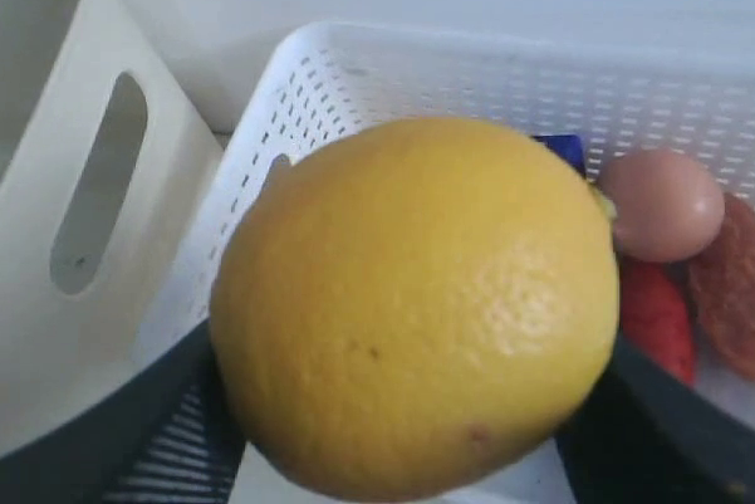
Query: vertical offset of the yellow lemon located at [415, 304] from the tool axis in the tool frame? [metres] Format: JSON Use signs: + is down.
Result: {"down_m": -0.033}
